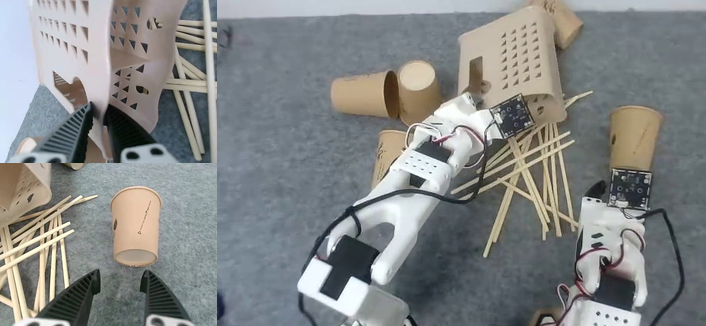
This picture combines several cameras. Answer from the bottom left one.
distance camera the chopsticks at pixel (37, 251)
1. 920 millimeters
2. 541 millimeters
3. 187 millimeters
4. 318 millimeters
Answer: 3
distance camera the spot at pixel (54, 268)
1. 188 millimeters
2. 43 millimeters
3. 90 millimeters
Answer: 1
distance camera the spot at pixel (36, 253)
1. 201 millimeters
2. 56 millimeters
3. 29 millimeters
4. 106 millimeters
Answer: 1
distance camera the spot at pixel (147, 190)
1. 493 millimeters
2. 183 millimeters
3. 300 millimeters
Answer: 2
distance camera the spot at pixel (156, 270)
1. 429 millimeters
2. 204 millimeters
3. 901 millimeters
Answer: 2
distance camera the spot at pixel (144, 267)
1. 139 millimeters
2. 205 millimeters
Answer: 2
